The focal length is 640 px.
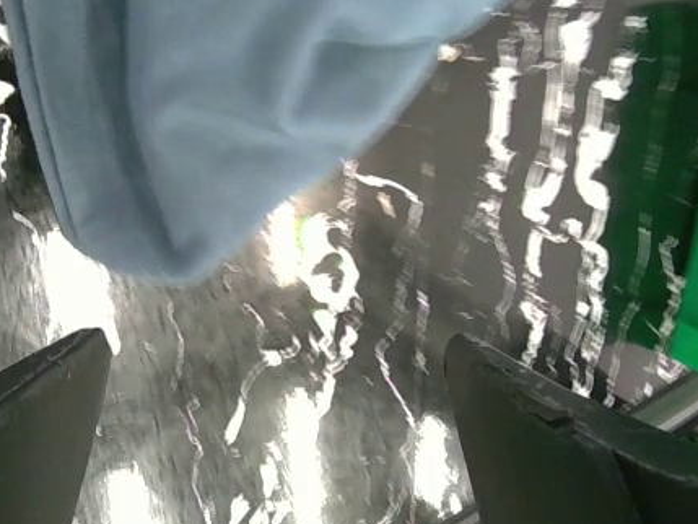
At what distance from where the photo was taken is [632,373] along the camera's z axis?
1.484 feet

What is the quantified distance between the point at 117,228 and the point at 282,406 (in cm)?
11.4

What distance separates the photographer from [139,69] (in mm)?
158

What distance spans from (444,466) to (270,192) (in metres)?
0.23

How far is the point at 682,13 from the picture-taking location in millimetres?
347

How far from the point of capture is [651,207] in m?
0.39

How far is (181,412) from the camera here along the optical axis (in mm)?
236

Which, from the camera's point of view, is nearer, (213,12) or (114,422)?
(213,12)

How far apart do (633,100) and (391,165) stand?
0.540 ft

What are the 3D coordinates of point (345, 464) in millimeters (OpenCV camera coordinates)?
(-2, 97, 303)

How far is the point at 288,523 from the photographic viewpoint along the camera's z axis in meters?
0.29

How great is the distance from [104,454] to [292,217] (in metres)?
0.11

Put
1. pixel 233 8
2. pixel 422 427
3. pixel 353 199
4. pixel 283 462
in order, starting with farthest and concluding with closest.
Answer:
pixel 422 427
pixel 283 462
pixel 353 199
pixel 233 8

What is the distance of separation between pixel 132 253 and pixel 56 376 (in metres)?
0.08

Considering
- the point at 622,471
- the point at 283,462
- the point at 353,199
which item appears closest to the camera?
the point at 622,471

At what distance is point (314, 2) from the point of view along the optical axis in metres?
0.15

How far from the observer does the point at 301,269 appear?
0.25 meters

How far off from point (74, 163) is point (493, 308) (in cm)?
22.3

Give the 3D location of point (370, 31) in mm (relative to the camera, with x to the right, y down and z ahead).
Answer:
(5, -59, 164)

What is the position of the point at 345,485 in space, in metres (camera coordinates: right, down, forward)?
(-0.002, 0.109, 0.308)

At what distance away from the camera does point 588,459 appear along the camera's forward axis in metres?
0.09

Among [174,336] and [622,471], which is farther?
[174,336]

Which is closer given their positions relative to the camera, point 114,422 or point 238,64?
point 238,64
